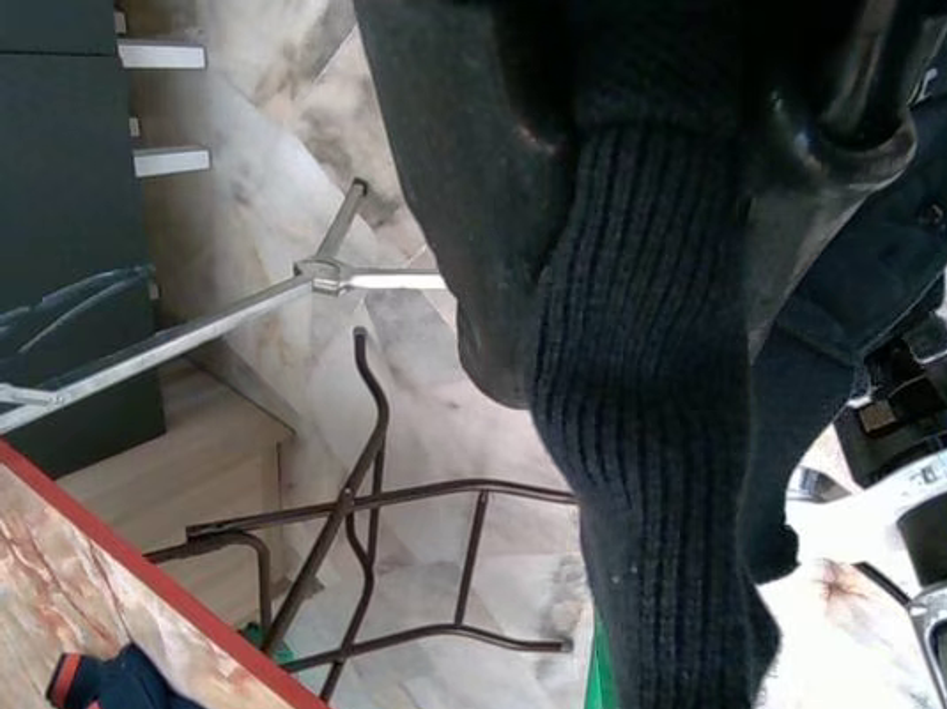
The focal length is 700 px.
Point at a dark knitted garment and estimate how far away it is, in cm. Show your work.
Location: (646, 287)
Edges: (531, 393), (747, 380)
Size in pixels = sqrt((747 - 531)^2 + (393 - 380)^2) = 216 px
True size ≈ 1.9 cm
Distance from the camera = focal length * true size / size in pixels = 700 * 1.9 / 216 = 6.2 cm
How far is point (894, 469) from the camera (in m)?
0.271
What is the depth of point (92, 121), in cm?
104.3
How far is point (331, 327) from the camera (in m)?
1.347
